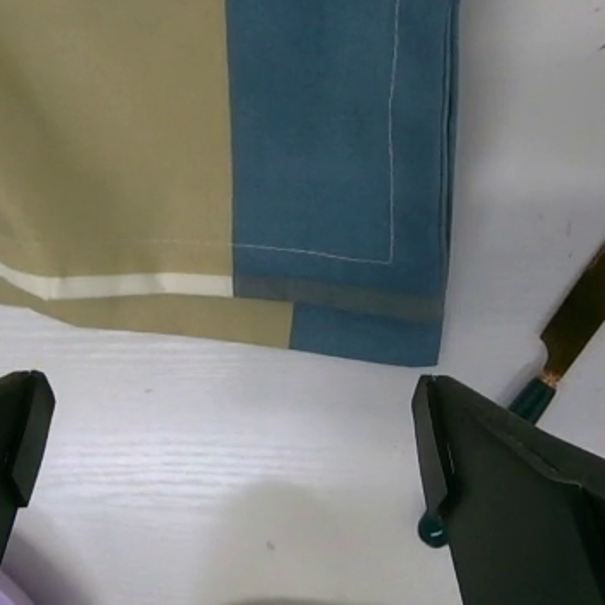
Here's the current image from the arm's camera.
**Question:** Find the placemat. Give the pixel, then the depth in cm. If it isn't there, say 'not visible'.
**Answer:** <120, 86>, 24.7 centimetres

